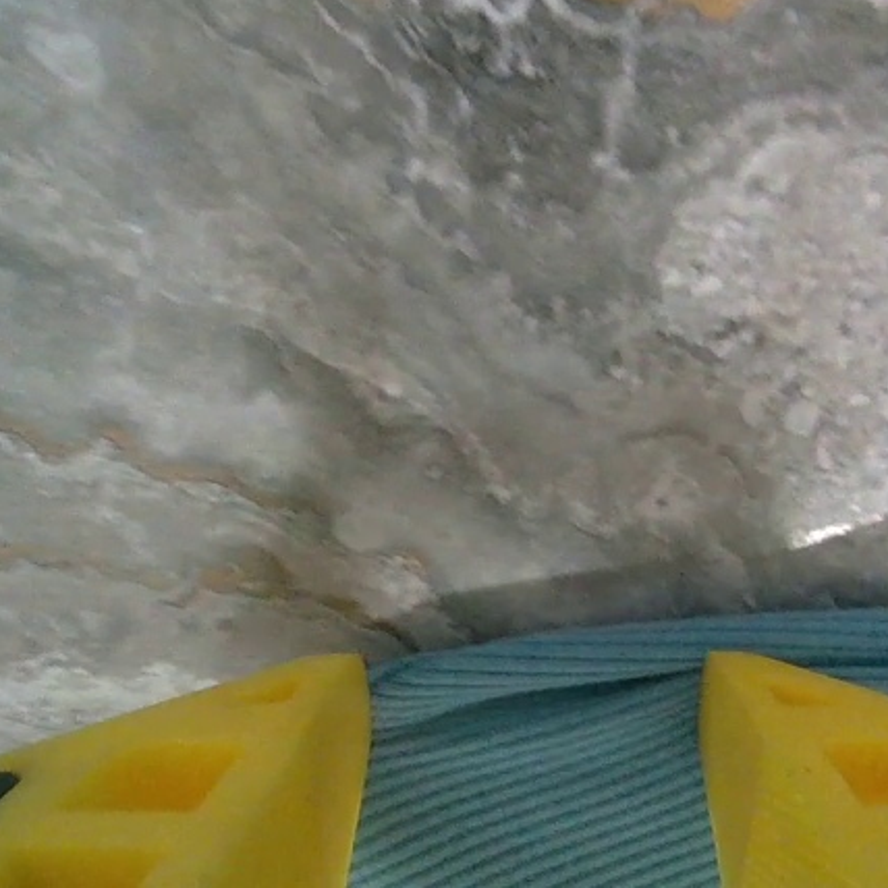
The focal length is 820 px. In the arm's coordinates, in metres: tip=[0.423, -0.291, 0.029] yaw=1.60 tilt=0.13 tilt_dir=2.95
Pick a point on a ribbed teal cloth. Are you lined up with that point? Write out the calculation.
Ribbed teal cloth: pixel (542, 795)
Going straight down, the gripper lands at: (531, 685)
Error right in the picture ≈ 0.002 m
Error up in the picture ≈ -0.015 m
Picture right, in the arm's axes = (cos(yaw), sin(yaw)) = (cos(1.60), sin(1.60)) = (-0.029, 1.000)
Picture up, in the arm's axes = (-sin(yaw), cos(yaw)) = (-1.000, -0.029)
Move = error right × picture right + error up × picture up = 0.002 × (-0.029, 1.000) + (-0.015) × (-1.000, -0.029) = (0.015, 0.002) m
Target = tip + move = (0.423, -0.291) + (0.015, 0.002) = (0.438, -0.289) m
Length of the move = √(0.015² + 0.002²) = 0.015 m
Lined up (within 0.02 m)? 0.015 < 0.02, so yes
